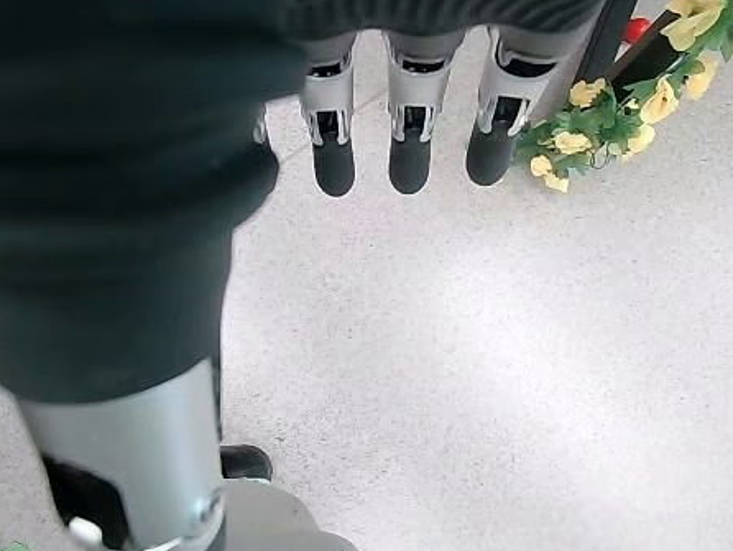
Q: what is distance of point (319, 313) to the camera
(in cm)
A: 57.3 centimetres
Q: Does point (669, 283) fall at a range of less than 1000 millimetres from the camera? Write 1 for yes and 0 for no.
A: 1
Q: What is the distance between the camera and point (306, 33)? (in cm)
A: 8.3 centimetres
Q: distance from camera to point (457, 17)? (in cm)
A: 8.5 centimetres
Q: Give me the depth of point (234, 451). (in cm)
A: 50.2 centimetres
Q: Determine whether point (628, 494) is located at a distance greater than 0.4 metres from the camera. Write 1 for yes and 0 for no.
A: 1
